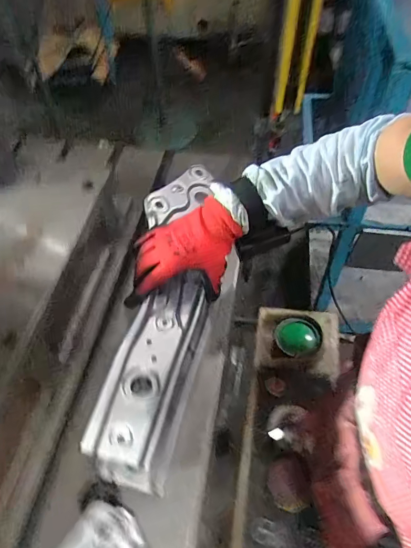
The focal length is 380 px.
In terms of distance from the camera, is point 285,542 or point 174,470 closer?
point 174,470

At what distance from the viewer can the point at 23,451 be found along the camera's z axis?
0.45m

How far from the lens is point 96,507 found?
1.261 ft

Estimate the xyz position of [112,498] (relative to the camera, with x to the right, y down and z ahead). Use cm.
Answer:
(-11.0, 26.4, 44.9)

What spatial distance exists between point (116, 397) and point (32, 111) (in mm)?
542

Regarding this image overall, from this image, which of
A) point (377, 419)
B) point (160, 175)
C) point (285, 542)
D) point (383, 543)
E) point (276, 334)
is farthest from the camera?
point (160, 175)

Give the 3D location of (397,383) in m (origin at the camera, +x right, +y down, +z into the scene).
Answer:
(0.131, 0.075, 0.261)

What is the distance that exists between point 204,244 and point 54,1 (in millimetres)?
354

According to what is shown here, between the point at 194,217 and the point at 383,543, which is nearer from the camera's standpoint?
the point at 383,543

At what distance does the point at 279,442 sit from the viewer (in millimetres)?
575

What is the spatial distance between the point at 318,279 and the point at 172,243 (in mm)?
1339

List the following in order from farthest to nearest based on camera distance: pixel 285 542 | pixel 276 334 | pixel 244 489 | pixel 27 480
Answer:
pixel 276 334, pixel 244 489, pixel 285 542, pixel 27 480

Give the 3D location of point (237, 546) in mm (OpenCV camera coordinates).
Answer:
(43, 373, 522)

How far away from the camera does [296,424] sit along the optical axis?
1.921ft

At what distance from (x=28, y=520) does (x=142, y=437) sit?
0.16 metres

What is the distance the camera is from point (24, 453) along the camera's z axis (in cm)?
44.7

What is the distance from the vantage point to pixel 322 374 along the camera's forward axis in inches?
25.25

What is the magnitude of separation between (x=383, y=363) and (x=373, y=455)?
0.07m

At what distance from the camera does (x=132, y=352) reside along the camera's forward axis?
0.46m

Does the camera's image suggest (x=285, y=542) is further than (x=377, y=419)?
Yes

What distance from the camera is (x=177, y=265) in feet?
1.51

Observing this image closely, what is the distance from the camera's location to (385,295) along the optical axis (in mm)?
1530

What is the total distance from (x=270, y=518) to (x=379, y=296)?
1.20m
